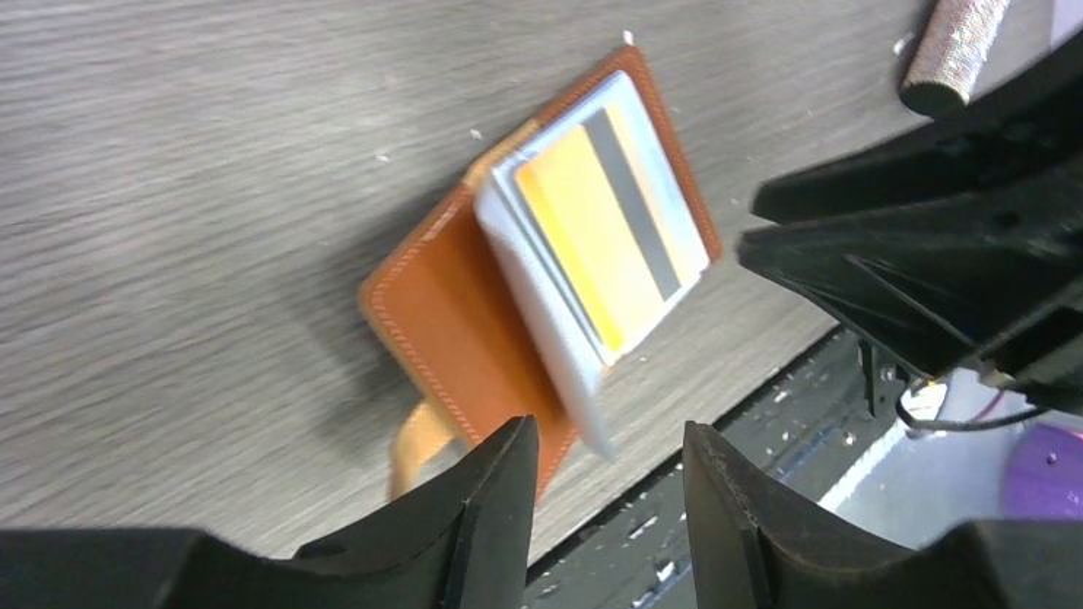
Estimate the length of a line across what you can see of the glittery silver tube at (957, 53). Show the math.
True size ~ 4.0 cm
Edges: (921, 38), (983, 64)
Apparent size = sqrt((983 - 921)**2 + (64 - 38)**2) = 67 px
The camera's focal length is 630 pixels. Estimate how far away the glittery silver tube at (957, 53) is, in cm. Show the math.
Distance = focal length * true size / apparent size = 630 * 4.0 / 67 = 37.6 cm
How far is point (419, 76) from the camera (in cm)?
19.9
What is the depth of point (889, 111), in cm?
39.8
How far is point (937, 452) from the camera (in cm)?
56.9
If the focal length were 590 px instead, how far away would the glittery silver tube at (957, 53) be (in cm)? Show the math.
Distance = focal length * true size / apparent size = 590 * 4.0 / 67 = 35.2 cm
